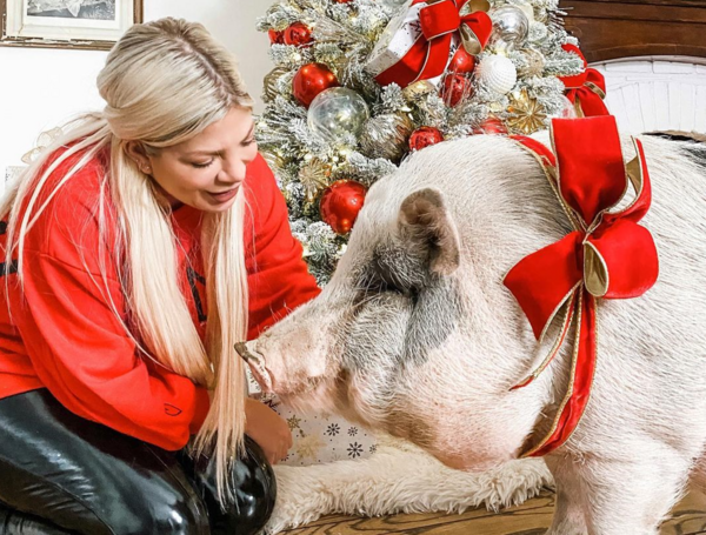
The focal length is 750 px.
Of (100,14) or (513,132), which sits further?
(100,14)

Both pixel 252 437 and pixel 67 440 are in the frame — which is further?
pixel 252 437

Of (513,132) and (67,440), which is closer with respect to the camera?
(67,440)

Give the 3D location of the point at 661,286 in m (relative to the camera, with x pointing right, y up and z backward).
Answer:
(0.26, -0.02, -0.62)

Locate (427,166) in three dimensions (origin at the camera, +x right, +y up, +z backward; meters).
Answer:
(0.07, 0.09, -0.68)

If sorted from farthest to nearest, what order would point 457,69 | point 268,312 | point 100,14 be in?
point 100,14 → point 457,69 → point 268,312

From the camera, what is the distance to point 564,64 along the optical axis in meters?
1.58

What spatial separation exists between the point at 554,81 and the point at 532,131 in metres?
0.12

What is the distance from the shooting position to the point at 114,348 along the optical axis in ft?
2.83

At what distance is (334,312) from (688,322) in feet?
0.98

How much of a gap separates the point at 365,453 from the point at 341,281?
0.76 meters

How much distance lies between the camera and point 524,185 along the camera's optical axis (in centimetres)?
64

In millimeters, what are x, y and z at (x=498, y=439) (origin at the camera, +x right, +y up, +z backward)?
(126, -149, -647)

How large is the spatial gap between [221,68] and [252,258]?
301 millimetres

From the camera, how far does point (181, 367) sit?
95cm

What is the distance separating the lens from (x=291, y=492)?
1.20 meters

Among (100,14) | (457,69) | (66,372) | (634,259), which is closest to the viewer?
(634,259)

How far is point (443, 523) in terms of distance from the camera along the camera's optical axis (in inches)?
45.3

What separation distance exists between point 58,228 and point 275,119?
2.73 ft

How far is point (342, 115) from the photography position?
58.2 inches

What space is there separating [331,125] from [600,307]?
96 cm

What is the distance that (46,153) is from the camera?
92 cm

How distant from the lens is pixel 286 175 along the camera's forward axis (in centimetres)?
155
